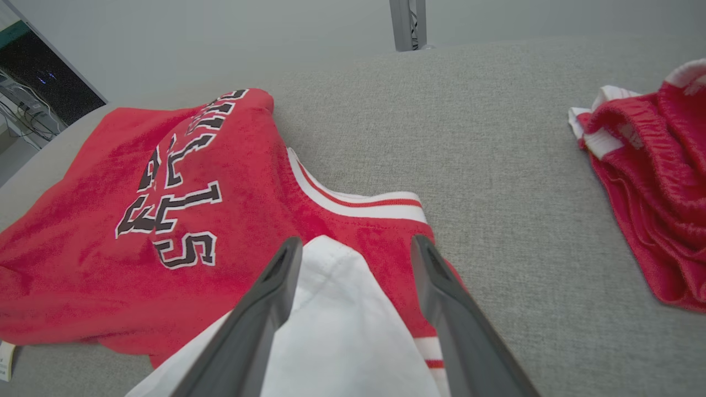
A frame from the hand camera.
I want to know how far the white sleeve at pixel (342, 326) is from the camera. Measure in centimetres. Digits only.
13.2
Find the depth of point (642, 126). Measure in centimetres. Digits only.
12.4
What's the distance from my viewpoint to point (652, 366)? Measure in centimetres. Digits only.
9.9
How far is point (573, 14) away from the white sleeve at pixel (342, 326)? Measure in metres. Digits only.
0.627
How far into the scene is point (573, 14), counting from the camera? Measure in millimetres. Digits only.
449
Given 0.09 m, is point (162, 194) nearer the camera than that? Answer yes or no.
no
